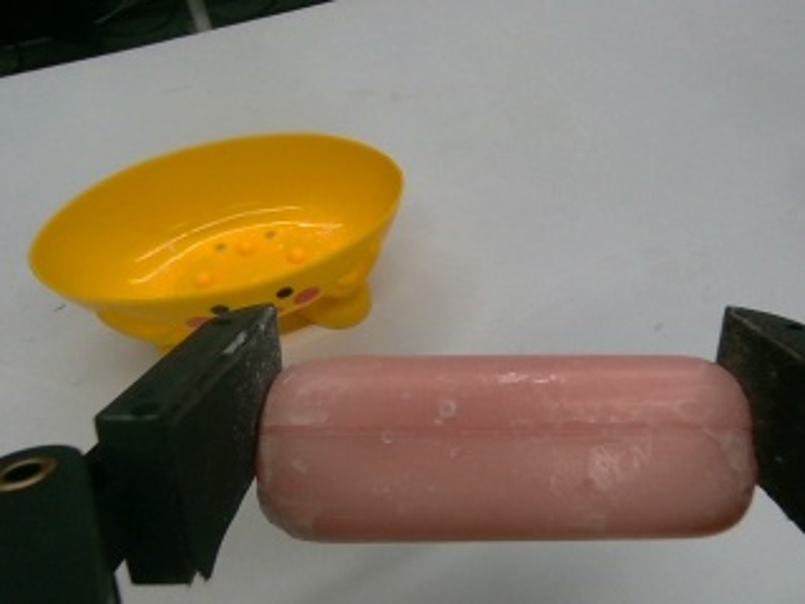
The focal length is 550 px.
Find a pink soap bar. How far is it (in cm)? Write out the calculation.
Pixel: (426, 446)
Edges: (260, 450), (750, 446)
Size in the image = sqrt((750 - 260)**2 + (450 - 446)**2) = 490 px
Actual size ~ 7.2 cm
Distance from the camera = focal length * actual size / size in the image = 550 * 7.2 / 490 = 8.1 cm
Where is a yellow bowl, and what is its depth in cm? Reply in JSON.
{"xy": [245, 220], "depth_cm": 22.6}
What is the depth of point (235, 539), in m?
0.182
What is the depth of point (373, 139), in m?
0.304
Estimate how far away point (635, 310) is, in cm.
24.3
